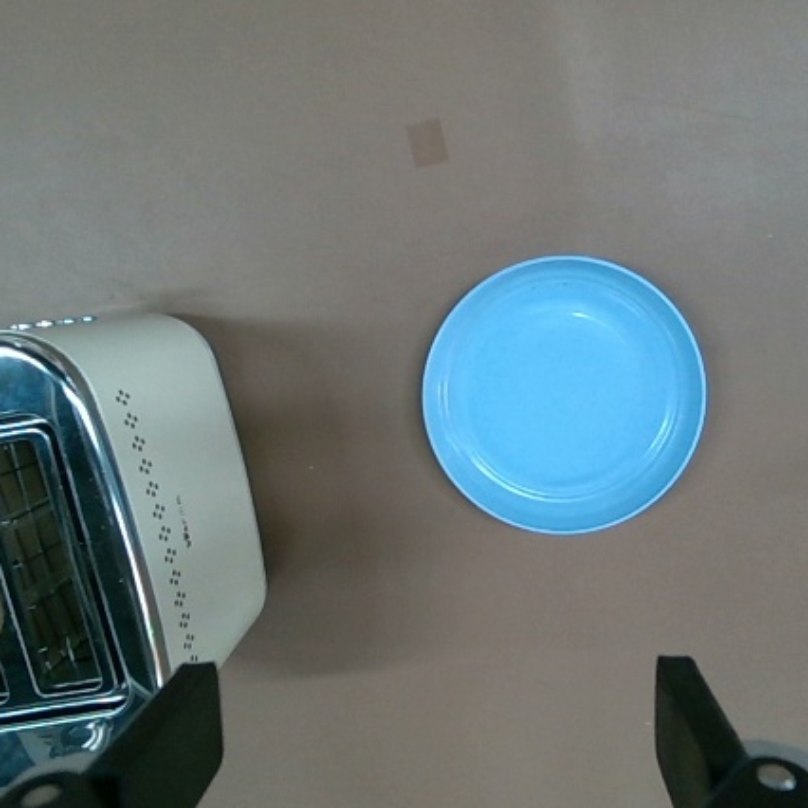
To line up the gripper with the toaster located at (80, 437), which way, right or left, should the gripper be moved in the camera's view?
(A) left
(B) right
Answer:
(A) left
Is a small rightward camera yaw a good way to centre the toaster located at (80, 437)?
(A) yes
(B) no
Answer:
(B) no
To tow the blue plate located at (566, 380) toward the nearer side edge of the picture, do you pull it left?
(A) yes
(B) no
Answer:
(B) no
